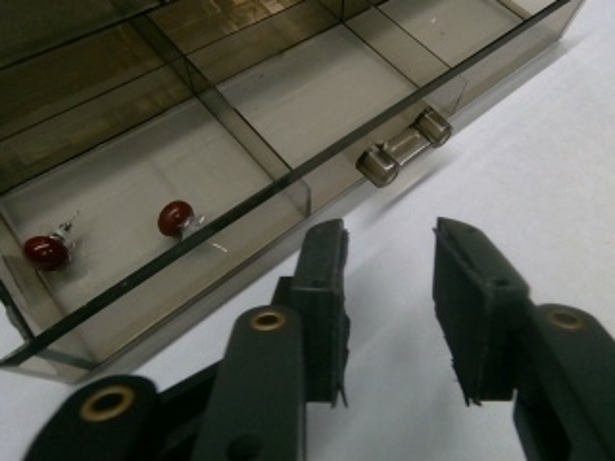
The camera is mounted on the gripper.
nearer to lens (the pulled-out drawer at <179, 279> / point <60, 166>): the pulled-out drawer at <179, 279>
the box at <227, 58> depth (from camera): 0.157 m
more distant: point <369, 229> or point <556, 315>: point <369, 229>
